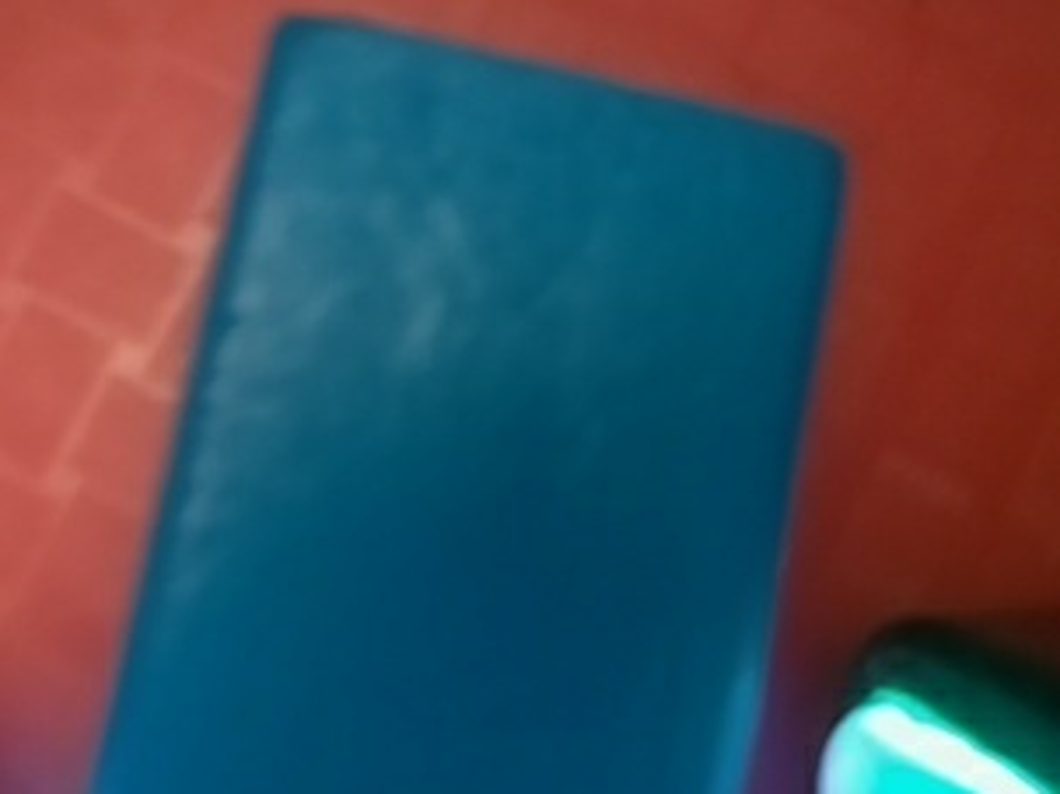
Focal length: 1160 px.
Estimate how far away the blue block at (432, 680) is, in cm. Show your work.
Actual size ≈ 3.7 cm
Edge pixels: (139, 612), (749, 754)
Size in the image = sqrt((749 - 139)^2 + (754 - 612)^2) = 626 px
Distance = focal length * actual size / size in the image = 1160 * 3.7 / 626 = 6.9 cm
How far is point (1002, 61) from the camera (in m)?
0.08
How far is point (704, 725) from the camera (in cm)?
6.7
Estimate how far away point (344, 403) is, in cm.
6.8
